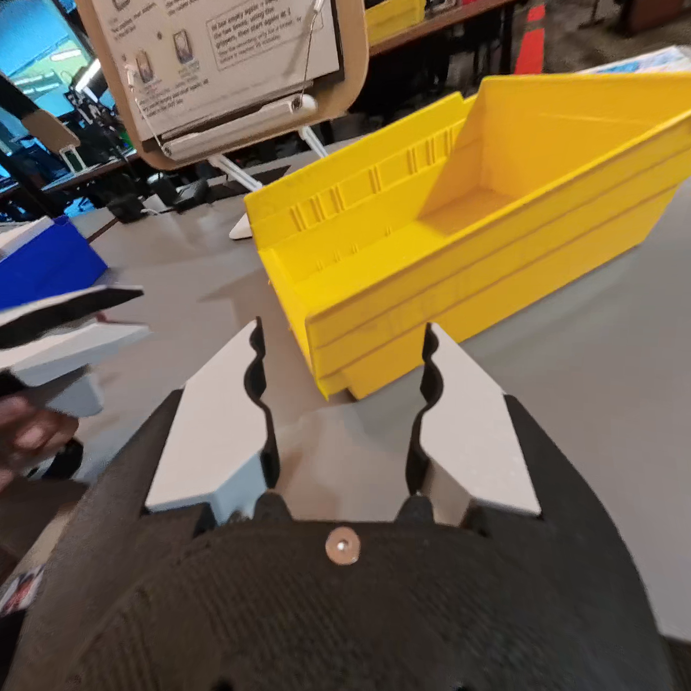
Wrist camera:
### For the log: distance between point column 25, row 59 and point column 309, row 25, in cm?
approximately 780.9cm

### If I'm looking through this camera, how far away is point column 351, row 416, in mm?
approximately 213mm

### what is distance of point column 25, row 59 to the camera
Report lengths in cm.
approximately 456.6cm

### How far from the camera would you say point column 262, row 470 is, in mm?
approximately 70mm

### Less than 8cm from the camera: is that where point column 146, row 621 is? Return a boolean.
true

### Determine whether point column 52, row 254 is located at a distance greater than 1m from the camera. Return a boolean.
false

